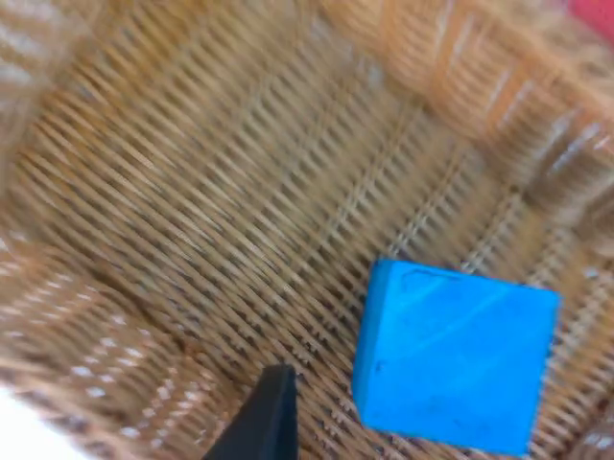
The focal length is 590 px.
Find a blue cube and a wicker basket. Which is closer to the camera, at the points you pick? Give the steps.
Blue cube: pixel (456, 359), depth ≈ 17.0 cm
Wicker basket: pixel (193, 172), depth ≈ 22.3 cm
Comparison: 17.0 < 22.3
Closer: blue cube
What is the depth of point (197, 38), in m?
0.222
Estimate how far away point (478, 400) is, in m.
0.171
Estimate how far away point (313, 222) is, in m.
0.225
